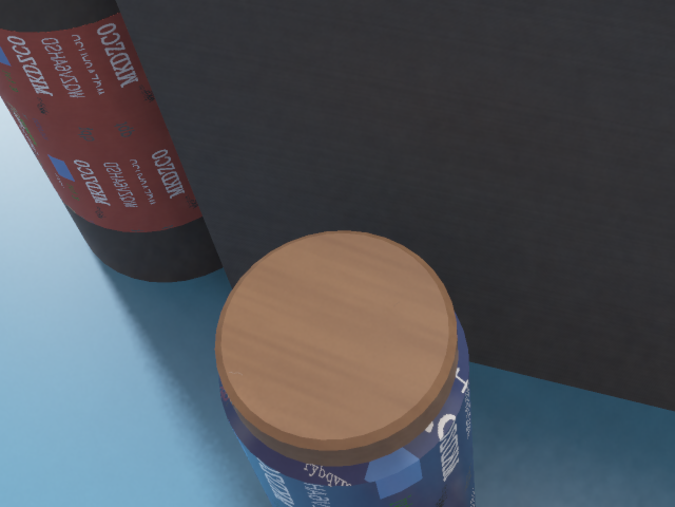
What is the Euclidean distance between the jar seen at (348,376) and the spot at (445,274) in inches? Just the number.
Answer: 4.5
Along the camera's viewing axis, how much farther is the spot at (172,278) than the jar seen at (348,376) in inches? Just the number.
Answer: 7.5
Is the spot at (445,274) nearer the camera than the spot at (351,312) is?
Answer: No.
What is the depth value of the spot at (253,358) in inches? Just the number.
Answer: 11.7
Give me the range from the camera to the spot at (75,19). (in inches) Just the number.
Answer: 13.7
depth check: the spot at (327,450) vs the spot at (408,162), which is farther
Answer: spot at (408,162)
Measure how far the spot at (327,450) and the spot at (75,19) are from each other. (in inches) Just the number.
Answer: 6.0
